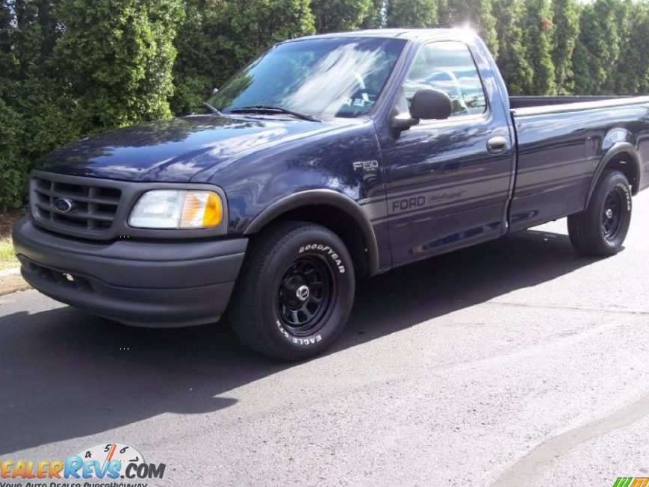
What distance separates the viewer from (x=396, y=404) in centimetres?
416

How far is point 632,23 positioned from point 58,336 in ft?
63.1

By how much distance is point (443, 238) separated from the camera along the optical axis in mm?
5495

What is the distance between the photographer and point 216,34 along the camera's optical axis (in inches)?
427

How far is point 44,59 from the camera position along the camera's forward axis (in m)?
8.65

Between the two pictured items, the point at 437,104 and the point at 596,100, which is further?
the point at 596,100

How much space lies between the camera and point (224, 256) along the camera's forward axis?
13.9ft

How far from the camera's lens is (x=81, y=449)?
3.67m

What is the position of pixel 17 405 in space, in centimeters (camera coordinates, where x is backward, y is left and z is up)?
(-415, 161, -85)

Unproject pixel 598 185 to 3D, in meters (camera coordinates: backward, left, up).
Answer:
(-7.03, -2.45, 0.52)

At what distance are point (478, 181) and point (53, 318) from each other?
318 cm

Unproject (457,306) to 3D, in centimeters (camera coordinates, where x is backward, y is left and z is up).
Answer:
(-591, -100, -47)

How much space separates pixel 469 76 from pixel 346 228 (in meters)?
1.74

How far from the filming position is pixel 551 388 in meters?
4.34

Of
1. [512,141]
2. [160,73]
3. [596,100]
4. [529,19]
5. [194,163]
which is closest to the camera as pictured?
[194,163]

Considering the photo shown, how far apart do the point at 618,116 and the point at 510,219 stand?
186 centimetres

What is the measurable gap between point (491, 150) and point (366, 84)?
1.10 meters

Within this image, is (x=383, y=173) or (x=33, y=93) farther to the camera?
(x=33, y=93)

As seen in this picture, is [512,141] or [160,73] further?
[160,73]

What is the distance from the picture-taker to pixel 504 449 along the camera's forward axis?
3667 millimetres

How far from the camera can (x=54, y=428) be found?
388cm

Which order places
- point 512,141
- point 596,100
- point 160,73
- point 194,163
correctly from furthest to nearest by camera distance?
point 160,73, point 596,100, point 512,141, point 194,163

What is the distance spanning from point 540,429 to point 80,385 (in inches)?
97.9
